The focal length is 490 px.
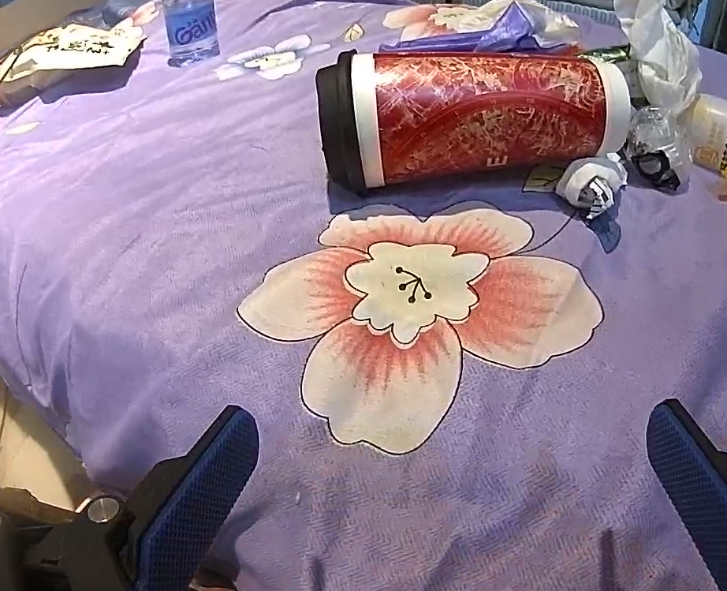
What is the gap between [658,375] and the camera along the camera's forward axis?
17.4 centimetres

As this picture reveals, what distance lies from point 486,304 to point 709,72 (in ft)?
1.385

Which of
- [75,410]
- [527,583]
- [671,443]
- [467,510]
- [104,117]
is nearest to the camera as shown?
[671,443]

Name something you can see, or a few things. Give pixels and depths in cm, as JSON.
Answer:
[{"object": "red patterned canister", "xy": [472, 119], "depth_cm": 23.9}, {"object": "white plastic bag", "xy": [658, 45], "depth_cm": 25.7}, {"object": "packet", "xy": [74, 45], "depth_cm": 50.3}]

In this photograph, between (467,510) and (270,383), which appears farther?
(270,383)

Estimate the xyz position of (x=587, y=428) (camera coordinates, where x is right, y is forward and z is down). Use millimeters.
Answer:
(84, 167, 52)

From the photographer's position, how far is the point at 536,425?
17.3cm

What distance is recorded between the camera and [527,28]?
30.3cm

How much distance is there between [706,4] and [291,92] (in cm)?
245.6

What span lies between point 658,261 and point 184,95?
0.453 meters

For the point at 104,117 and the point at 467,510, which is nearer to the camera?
the point at 467,510

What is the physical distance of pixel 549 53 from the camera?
12.03 inches

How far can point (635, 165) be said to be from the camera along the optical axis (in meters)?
0.281

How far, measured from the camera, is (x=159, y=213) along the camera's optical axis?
28.7cm

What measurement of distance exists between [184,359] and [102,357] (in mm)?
60

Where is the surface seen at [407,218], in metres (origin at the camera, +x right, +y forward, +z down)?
(0.024, 0.270, -0.043)

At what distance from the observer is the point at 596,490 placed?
0.152 metres

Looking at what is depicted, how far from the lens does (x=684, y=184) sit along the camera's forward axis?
28.2 cm
